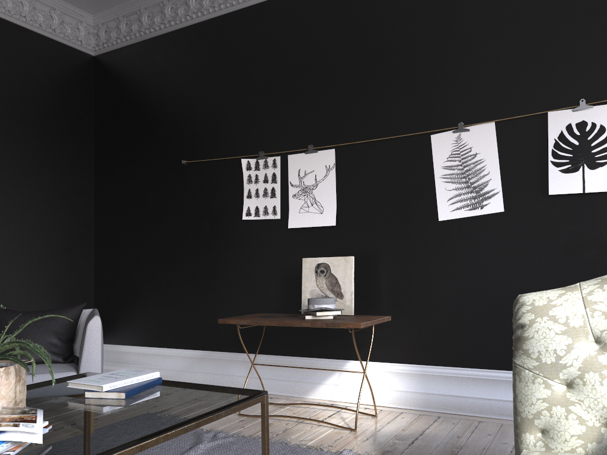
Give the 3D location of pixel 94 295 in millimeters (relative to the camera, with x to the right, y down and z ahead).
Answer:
(-2280, 632, 5734)

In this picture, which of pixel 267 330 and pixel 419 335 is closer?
pixel 419 335

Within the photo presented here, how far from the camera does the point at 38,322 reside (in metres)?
3.58

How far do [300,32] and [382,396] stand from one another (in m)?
3.13

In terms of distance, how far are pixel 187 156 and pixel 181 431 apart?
3828 mm

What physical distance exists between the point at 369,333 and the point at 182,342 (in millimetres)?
1956

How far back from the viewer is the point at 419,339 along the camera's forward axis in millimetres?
3966

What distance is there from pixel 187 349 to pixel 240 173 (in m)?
1.76

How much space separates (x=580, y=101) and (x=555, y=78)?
239 millimetres

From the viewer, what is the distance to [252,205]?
15.6 ft

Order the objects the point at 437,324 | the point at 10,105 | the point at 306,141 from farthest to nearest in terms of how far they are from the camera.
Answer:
the point at 10,105, the point at 306,141, the point at 437,324

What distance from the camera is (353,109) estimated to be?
4316 millimetres

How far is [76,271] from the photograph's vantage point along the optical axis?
18.3 ft

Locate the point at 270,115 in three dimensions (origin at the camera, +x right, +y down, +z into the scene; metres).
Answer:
(-0.30, -1.10, 4.71)

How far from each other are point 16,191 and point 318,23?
10.6 ft

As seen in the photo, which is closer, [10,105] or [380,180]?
[380,180]

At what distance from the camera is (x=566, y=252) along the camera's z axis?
11.5 ft

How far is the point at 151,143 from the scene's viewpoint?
213 inches

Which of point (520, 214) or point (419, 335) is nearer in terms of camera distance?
point (520, 214)

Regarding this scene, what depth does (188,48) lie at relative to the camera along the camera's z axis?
17.1 ft

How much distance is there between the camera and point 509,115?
372 cm

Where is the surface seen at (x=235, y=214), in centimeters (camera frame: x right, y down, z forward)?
(-63, -21, 486)

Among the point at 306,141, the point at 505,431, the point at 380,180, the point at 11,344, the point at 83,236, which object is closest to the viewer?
the point at 11,344
